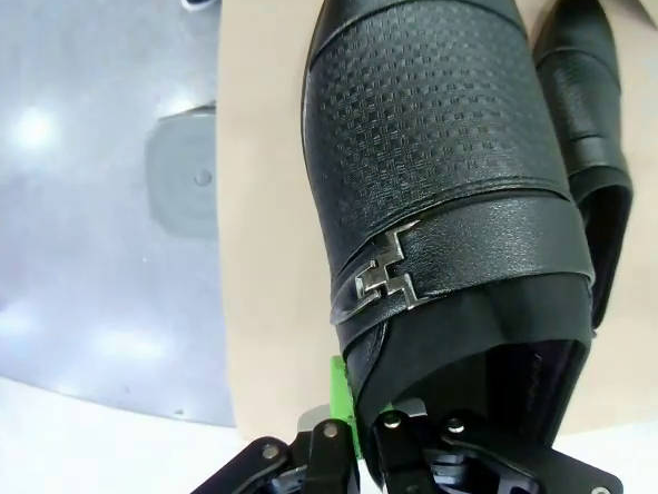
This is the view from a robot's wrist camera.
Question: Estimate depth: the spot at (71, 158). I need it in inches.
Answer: about 45.8 inches

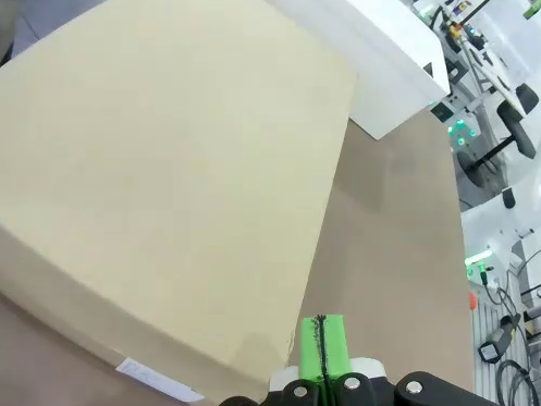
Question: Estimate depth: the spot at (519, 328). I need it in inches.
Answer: about 34.3 inches

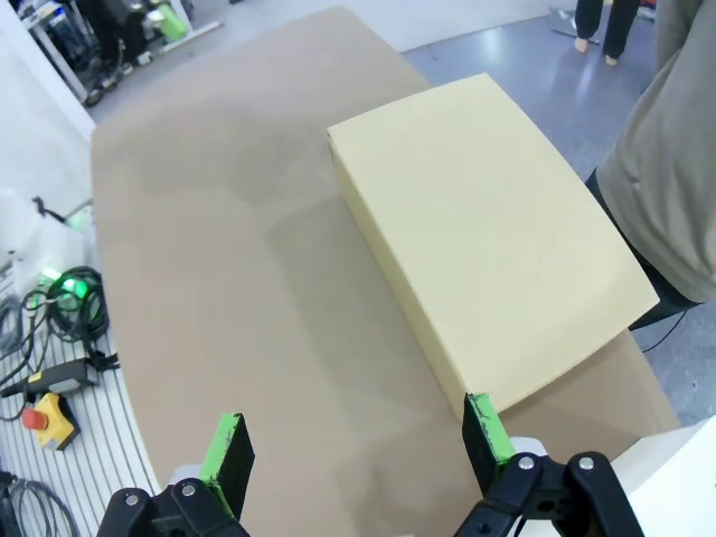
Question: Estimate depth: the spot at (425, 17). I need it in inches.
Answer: about 73.7 inches

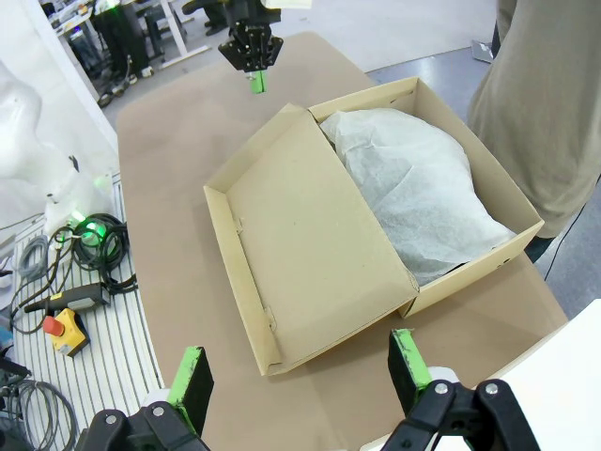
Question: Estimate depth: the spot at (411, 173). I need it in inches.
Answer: about 16.3 inches

